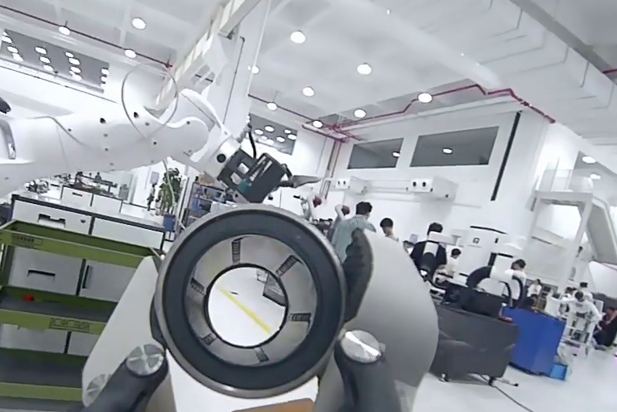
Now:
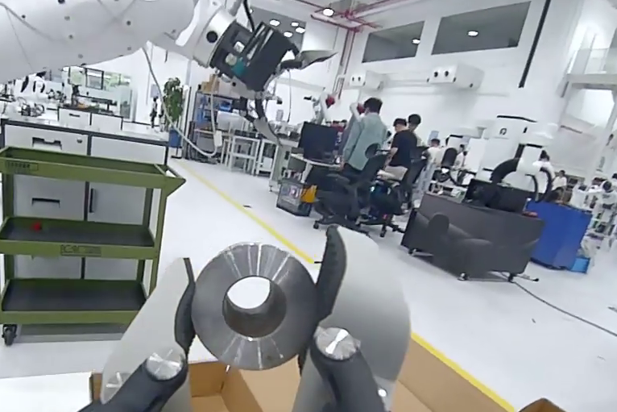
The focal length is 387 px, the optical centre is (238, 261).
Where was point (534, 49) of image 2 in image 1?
[503, 167]
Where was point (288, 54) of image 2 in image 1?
[284, 177]
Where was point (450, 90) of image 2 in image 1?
[427, 199]
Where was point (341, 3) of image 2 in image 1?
[329, 118]
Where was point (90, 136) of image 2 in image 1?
[94, 218]
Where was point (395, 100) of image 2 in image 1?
[376, 204]
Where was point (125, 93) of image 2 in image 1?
[125, 177]
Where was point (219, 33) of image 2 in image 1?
[227, 156]
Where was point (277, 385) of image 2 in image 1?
out of view
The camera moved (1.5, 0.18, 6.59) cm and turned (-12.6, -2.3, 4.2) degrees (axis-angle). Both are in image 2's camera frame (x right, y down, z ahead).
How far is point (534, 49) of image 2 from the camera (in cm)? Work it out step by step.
Match in image 1: (503, 167)
Lens distortion: too large to triangulate
Estimated depth ≈ 501.5 cm
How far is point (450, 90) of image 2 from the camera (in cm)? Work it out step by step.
Match in image 1: (427, 199)
Lens distortion: too large to triangulate
Estimated depth ≈ 587.0 cm
